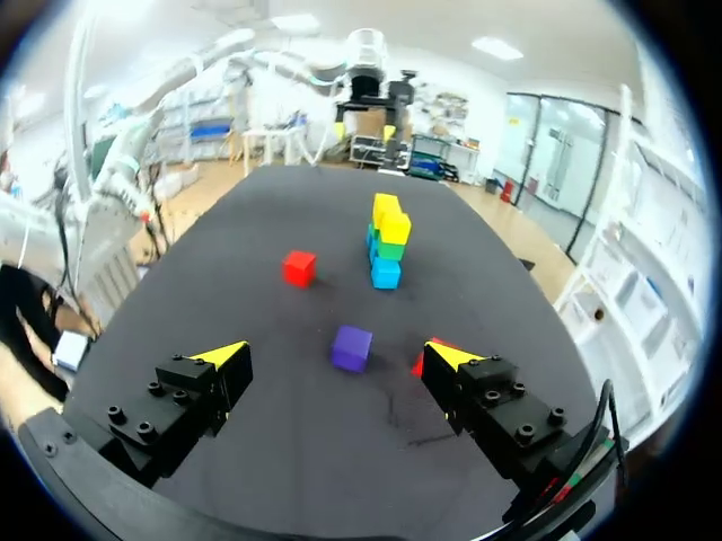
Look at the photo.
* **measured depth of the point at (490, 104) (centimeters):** 333
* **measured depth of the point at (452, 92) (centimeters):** 335
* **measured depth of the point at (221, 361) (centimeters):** 8
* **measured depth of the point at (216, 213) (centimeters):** 43
